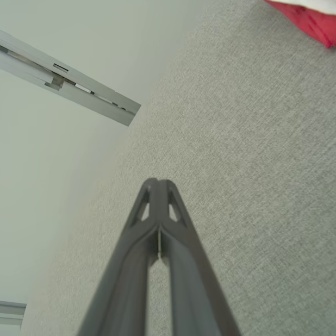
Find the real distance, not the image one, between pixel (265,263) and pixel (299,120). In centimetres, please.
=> 9.2 centimetres
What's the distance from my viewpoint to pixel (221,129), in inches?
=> 9.3 inches
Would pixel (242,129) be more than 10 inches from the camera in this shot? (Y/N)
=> N
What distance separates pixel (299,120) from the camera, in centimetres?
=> 17.7 centimetres
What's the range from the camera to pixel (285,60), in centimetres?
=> 20.5 centimetres
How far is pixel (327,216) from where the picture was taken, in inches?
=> 5.7 inches
